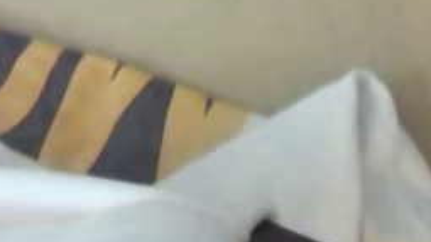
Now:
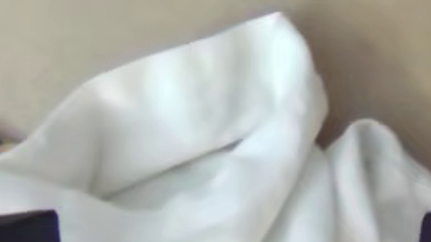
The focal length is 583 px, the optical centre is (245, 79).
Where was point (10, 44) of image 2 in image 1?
out of view
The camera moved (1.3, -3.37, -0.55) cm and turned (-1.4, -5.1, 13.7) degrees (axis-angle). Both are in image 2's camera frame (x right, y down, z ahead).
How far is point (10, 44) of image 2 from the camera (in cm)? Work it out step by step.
In image 1: out of view, so can't triangulate
Estimated depth ≈ 27.0 cm
